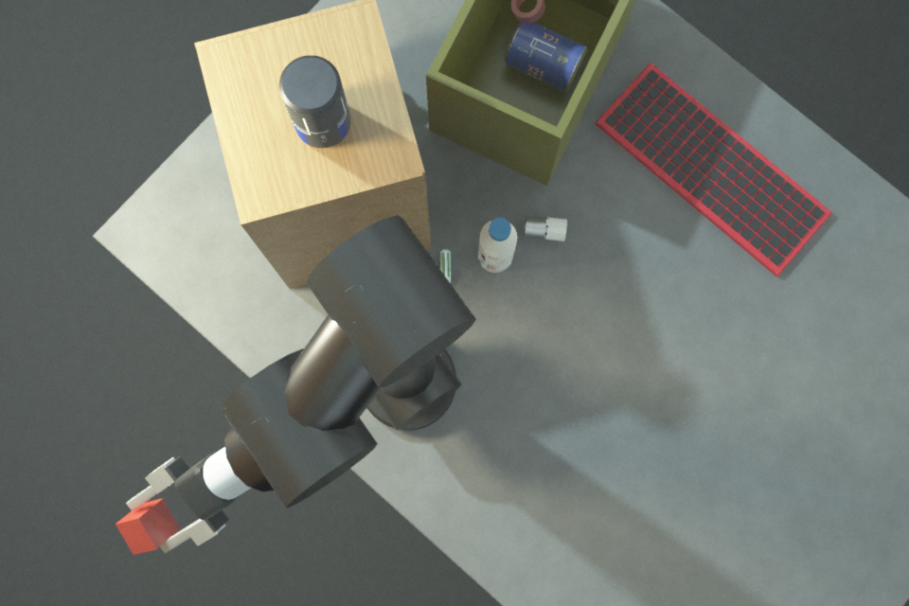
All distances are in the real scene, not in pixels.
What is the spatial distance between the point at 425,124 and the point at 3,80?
1422 mm

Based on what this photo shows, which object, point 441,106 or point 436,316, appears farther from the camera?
point 441,106

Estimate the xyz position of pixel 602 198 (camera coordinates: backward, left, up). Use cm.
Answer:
(-166.4, -22.5, 15.9)

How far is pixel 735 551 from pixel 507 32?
33.52 inches

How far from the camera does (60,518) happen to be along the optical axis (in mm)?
2439

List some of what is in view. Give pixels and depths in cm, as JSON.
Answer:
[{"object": "keyboard", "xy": [713, 169], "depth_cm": 165.5}, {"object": "can", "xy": [315, 100], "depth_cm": 115.9}]

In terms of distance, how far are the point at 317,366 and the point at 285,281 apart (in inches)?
23.33

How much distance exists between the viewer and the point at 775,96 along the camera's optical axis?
1.694 m

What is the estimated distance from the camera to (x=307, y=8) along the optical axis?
104.67 inches

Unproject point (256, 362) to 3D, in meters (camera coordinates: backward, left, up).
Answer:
(-1.618, 0.293, -0.087)

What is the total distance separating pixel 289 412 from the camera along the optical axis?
40.79 inches

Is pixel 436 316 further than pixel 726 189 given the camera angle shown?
No

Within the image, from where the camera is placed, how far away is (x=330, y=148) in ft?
4.189

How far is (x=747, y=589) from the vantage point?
1.561m

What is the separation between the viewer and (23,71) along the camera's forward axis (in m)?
2.628

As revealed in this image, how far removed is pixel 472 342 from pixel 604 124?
0.390m

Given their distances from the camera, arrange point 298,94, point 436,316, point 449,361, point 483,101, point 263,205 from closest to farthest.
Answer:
point 436,316
point 298,94
point 263,205
point 483,101
point 449,361

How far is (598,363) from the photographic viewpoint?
5.311ft
